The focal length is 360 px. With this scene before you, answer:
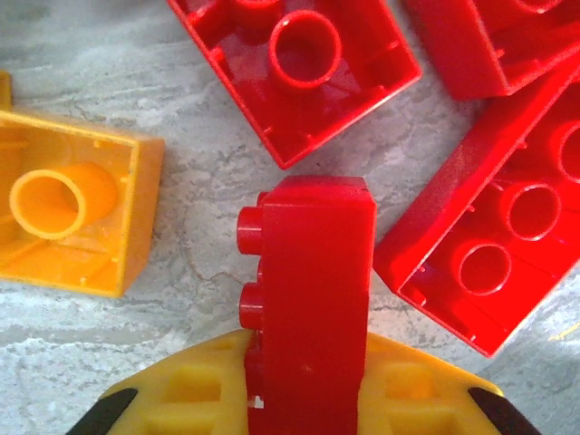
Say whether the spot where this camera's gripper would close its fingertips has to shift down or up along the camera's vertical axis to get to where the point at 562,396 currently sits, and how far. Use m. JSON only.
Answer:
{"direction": "down", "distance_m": 0.025}

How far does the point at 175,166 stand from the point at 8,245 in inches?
1.59

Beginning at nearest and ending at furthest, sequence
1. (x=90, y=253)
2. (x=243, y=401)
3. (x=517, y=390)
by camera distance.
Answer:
(x=243, y=401) → (x=90, y=253) → (x=517, y=390)

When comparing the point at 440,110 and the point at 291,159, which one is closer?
the point at 291,159

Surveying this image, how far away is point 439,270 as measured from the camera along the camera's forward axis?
0.084 meters

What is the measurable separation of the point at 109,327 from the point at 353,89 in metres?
0.089

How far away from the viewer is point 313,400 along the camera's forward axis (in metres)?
0.067

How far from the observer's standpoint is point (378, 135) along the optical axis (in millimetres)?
90

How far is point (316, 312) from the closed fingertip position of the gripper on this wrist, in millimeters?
36

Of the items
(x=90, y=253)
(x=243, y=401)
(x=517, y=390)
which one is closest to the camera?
(x=243, y=401)

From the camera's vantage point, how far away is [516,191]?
7.4 centimetres

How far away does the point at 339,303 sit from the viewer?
0.203 feet

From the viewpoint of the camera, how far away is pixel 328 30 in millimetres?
63

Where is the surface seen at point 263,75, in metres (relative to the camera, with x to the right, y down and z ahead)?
(-0.007, -0.033, 0.083)

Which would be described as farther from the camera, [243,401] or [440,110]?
[440,110]

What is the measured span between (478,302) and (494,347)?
0.41 inches

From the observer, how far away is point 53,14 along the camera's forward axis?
3.02 inches

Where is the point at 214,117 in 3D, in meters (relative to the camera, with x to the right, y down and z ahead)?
(-0.019, -0.024, 0.085)

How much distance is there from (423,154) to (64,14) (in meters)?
0.090

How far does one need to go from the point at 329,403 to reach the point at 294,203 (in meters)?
0.039

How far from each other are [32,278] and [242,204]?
4.7cm

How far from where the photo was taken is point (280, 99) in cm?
8.4

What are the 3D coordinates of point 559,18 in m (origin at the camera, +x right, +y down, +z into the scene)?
(0.052, -0.039, 0.069)

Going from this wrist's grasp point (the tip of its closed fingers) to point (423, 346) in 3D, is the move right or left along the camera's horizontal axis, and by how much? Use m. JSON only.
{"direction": "right", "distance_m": 0.038}

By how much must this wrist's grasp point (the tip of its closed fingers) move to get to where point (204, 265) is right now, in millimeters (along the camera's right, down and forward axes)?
(-25, -23, 1)

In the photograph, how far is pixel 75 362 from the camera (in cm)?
9.7
